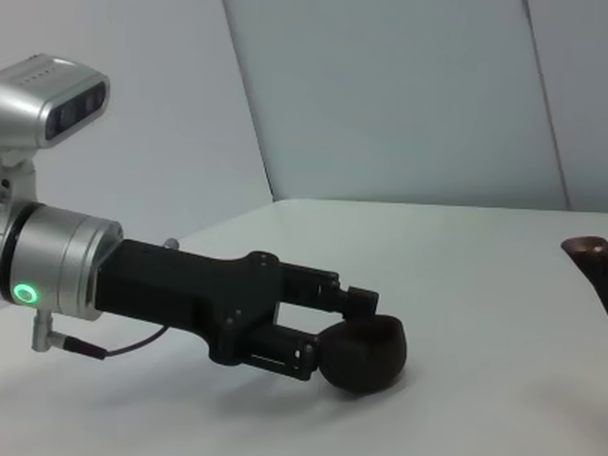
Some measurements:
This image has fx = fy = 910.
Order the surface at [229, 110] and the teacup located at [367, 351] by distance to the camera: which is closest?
It's the teacup located at [367, 351].
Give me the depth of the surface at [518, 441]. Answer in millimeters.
Around 406 mm.
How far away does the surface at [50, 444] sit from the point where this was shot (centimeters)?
About 52.6 cm from the camera.
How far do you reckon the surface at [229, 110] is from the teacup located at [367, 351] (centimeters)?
Roughly 57.3 cm in a straight line.
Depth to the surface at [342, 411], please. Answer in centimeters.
The surface at [342, 411] sits about 47.5 cm away.
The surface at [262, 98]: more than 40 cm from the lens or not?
Yes.
